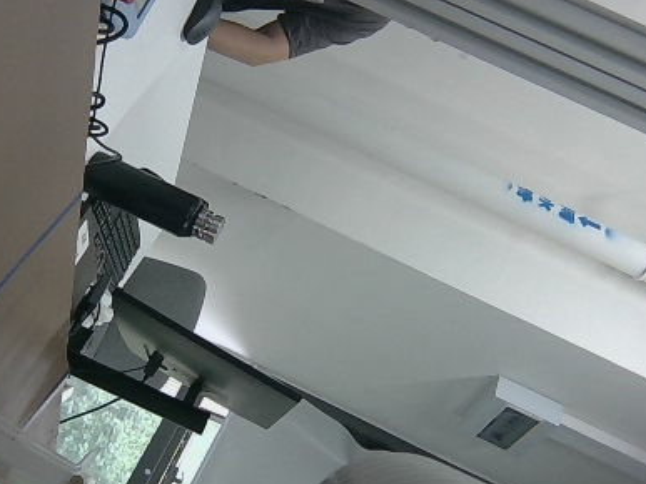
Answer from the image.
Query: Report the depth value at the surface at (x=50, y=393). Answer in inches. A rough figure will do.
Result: 45 inches
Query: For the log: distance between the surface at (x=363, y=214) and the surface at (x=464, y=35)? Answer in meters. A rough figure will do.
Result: 2.03 meters
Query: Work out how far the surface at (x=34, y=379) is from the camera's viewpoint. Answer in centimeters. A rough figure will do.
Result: 103 centimeters
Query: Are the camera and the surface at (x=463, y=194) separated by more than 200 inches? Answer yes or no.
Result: no
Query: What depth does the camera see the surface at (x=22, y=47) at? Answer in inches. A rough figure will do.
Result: 23 inches
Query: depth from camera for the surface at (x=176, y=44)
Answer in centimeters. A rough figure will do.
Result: 134 centimeters
